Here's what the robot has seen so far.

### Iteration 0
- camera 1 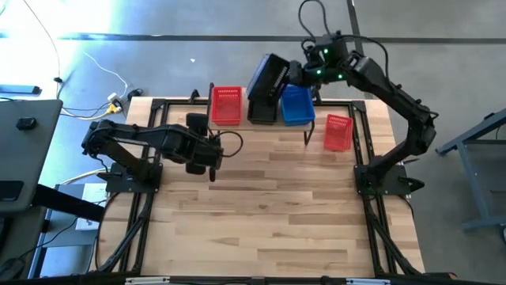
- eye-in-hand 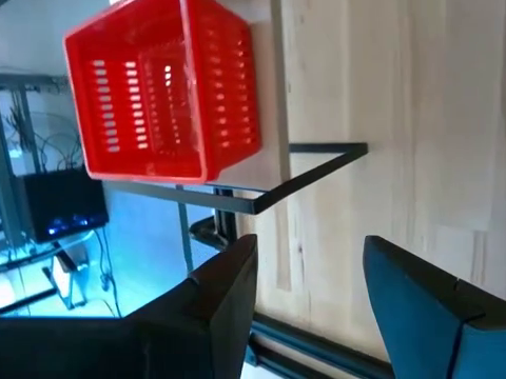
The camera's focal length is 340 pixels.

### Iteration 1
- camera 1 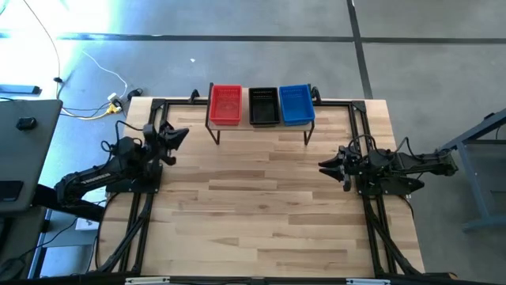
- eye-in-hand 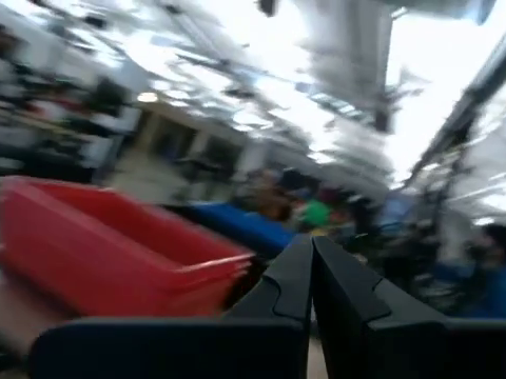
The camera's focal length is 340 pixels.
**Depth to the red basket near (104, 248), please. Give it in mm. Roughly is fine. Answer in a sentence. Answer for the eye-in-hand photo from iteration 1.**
The estimated depth of the red basket near (104, 248) from the camera is 208 millimetres.

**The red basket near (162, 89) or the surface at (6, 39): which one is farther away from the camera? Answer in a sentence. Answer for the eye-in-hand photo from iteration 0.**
Ranking the red basket near (162, 89) and the surface at (6, 39) by depth, the farther comes out as the surface at (6, 39).

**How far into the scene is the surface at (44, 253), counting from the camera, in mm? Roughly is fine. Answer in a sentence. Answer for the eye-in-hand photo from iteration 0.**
From the lens, the surface at (44, 253) is about 3113 millimetres away.

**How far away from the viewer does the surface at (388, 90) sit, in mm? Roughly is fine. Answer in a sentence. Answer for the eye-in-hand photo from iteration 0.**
Seen from the camera, the surface at (388, 90) lies at a depth of 321 millimetres.

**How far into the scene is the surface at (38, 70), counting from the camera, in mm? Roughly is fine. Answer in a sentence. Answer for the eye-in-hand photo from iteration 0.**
From where the picture was taken, the surface at (38, 70) is about 2946 millimetres away.

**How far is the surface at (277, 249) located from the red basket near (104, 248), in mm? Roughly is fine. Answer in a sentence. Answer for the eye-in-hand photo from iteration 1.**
The estimated distance from the red basket near (104, 248) to the surface at (277, 249) is 284 millimetres.

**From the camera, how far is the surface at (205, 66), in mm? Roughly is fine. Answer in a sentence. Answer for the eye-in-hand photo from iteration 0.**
Along the camera's viewing axis, the surface at (205, 66) is 191 millimetres out.

